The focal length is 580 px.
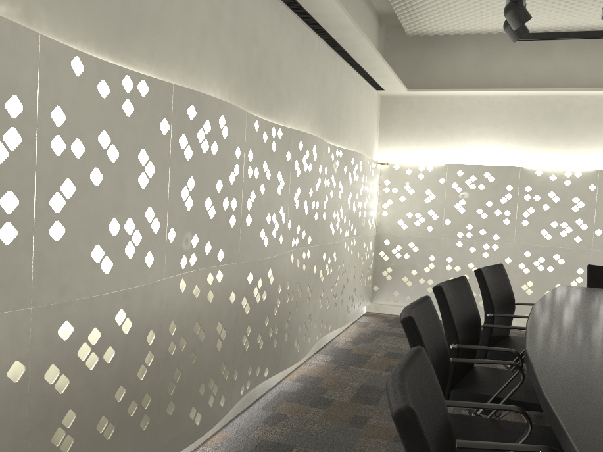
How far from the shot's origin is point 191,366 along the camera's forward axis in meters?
2.18

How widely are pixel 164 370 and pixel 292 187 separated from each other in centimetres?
139

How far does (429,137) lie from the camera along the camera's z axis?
17.4ft

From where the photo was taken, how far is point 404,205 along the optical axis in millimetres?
5252

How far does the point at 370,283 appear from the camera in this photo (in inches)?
210

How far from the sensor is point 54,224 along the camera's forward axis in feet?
5.04

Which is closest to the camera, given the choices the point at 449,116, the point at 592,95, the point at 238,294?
the point at 238,294

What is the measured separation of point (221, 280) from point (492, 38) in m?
3.83

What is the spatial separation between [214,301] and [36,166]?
111 cm

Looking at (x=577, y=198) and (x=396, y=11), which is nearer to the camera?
(x=396, y=11)

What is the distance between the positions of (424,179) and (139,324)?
3813mm

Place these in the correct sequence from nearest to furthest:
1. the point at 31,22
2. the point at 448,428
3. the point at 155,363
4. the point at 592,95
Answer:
the point at 448,428 → the point at 31,22 → the point at 155,363 → the point at 592,95

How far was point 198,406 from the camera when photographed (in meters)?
2.24

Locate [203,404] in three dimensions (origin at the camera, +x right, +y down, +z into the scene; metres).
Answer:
(-0.38, 0.70, 2.27)

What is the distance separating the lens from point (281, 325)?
3109 mm

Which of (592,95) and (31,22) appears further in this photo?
(592,95)

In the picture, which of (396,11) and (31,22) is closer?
(31,22)

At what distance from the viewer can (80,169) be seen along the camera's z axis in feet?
5.02

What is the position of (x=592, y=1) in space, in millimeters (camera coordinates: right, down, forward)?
(1986, -1529, 4011)

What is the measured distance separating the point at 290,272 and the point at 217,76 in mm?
1249

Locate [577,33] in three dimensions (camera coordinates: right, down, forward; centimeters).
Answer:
(160, -112, 340)

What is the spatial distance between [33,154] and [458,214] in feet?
13.9

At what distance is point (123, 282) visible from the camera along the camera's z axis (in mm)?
1708
